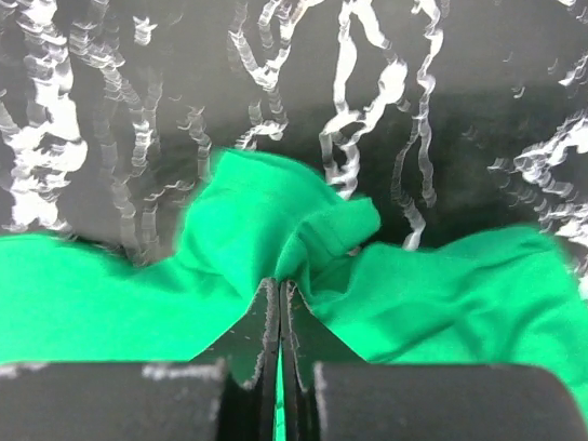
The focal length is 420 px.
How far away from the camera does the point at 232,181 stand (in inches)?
9.11

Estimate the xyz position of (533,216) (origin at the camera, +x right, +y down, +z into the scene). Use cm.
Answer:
(12.4, -0.2, 22.1)

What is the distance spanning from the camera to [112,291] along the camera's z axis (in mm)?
271

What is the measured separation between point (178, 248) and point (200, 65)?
0.112 metres

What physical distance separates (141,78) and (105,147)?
0.167 feet

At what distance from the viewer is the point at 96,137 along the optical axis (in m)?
0.279

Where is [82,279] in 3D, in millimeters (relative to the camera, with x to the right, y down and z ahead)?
(-142, 40, 279)

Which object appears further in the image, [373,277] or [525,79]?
[525,79]

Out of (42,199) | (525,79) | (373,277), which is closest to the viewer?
(373,277)

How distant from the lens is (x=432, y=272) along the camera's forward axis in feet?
0.669

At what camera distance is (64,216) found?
0.947 feet

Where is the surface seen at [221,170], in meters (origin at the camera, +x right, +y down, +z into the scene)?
(-0.041, -0.028, 0.240)

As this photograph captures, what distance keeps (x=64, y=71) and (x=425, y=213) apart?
9.85 inches

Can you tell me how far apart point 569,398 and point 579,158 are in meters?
0.223

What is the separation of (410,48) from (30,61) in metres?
0.250

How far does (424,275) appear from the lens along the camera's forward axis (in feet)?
0.666

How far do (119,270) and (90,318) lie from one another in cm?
4.4

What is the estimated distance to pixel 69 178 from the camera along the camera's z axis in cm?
28.6

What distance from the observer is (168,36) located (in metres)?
0.263

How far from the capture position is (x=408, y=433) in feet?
0.099

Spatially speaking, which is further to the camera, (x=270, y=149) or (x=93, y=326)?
(x=93, y=326)

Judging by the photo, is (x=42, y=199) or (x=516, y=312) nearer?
(x=516, y=312)

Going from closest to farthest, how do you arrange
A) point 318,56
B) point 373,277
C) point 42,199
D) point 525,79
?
point 373,277
point 525,79
point 318,56
point 42,199
